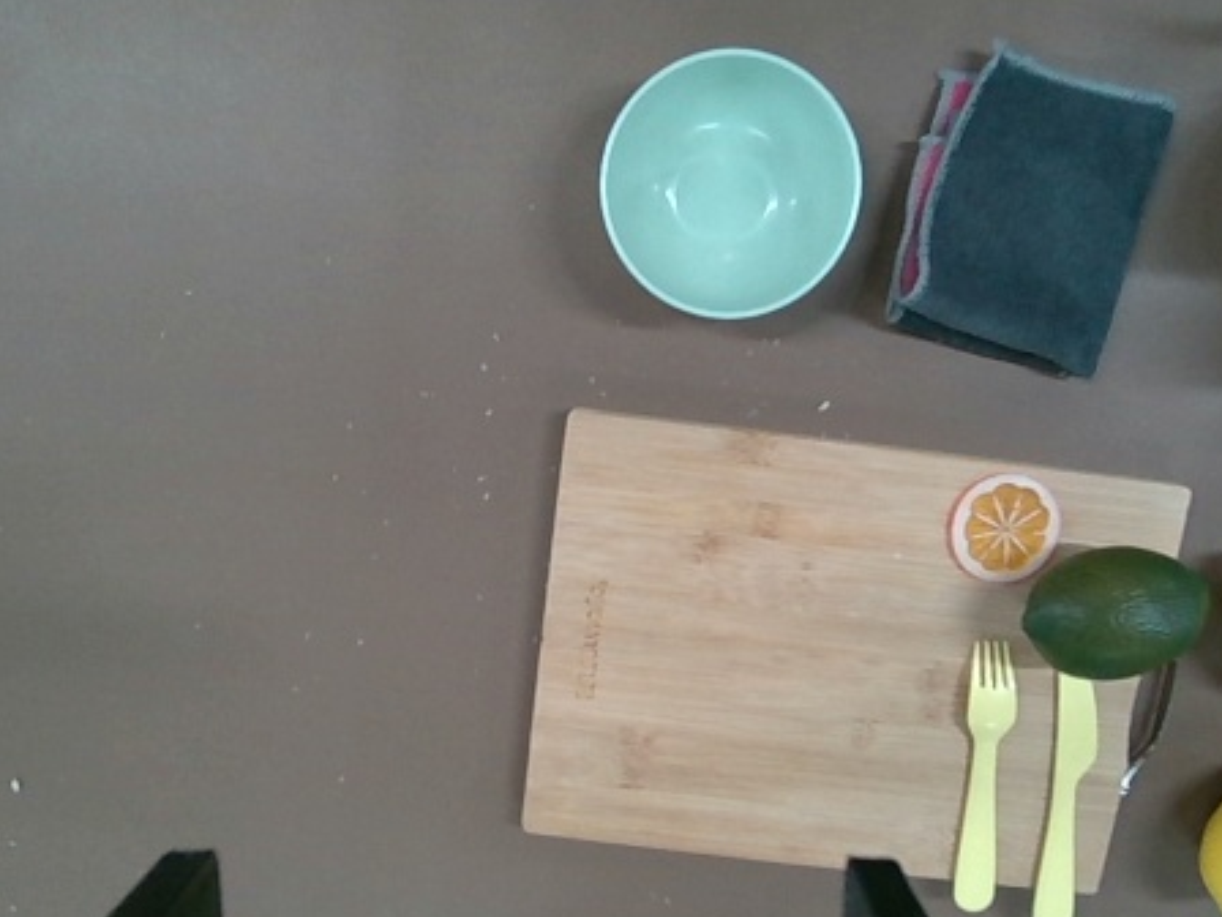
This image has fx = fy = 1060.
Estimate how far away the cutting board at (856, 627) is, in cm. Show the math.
Actual size ≈ 23.7 cm
Edges: (826, 866), (879, 449)
Size in the image = √((879 - 826)² + (866 - 449)²) = 420 px
Distance = focal length · actual size / size in the image = 1060 · 23.7 / 420 = 59.8 cm
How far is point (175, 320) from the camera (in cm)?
55.1
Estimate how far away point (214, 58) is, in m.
0.527
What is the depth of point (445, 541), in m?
0.572
